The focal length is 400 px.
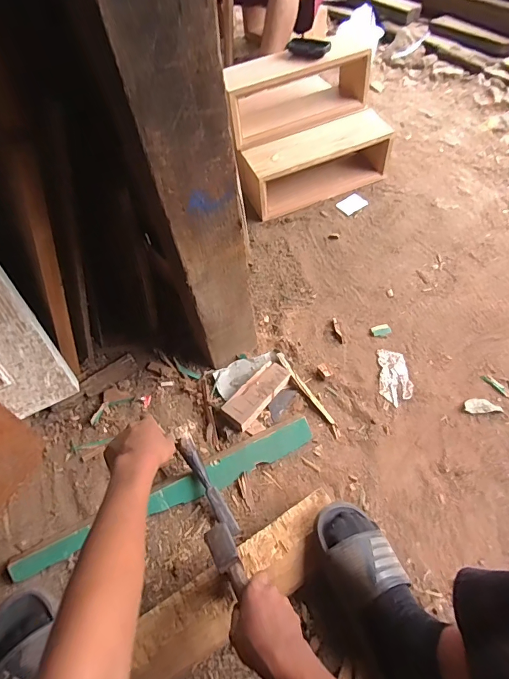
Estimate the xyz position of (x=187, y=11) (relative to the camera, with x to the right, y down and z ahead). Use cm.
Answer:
(-6.2, -30.7, 37.3)

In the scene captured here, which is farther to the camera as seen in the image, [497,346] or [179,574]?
[497,346]

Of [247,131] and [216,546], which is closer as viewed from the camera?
[216,546]

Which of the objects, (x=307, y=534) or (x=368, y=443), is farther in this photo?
(x=368, y=443)

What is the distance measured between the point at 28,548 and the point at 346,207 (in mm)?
1093

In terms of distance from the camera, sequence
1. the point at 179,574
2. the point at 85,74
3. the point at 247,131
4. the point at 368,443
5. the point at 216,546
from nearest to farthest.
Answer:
the point at 216,546 → the point at 85,74 → the point at 179,574 → the point at 368,443 → the point at 247,131

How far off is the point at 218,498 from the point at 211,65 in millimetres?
630

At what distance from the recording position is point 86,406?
84.0 centimetres

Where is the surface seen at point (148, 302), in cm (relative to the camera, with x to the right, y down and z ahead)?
(-22.8, -8.0, 85.4)

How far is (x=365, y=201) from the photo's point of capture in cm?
115.1

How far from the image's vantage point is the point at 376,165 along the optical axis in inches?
46.61

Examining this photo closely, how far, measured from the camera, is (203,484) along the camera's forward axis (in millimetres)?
702

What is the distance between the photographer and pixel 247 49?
1.667 m

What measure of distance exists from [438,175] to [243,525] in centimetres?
110.3

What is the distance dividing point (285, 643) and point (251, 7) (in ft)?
7.473

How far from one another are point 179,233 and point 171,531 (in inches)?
19.70

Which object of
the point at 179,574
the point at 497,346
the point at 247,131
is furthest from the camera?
the point at 247,131

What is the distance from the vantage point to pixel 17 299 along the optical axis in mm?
656

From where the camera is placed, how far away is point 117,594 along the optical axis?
0.986 feet

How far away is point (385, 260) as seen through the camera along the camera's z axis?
3.352 feet

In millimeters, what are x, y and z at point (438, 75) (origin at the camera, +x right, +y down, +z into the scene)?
(700, -1004, 1511)

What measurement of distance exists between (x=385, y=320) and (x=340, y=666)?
2.123 ft

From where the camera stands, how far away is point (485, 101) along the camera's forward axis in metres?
1.381
